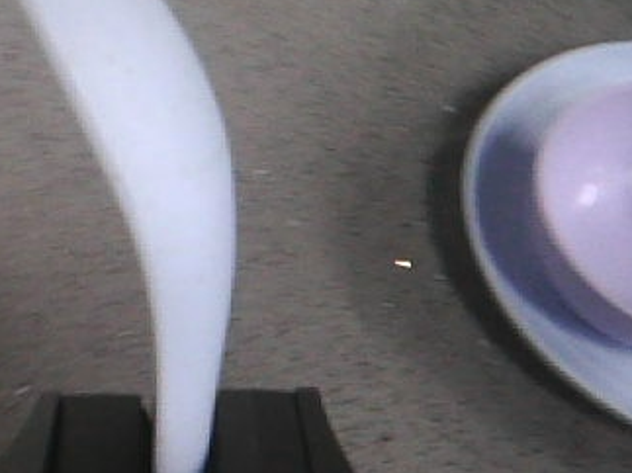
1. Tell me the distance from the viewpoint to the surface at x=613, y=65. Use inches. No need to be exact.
about 21 inches
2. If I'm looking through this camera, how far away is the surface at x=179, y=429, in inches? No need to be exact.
about 4 inches
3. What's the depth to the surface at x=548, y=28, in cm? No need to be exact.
about 57 centimetres
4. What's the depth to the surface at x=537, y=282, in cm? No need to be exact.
about 45 centimetres
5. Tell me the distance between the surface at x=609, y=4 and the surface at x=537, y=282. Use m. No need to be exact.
about 0.22 metres
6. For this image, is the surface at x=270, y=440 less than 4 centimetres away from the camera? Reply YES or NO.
NO
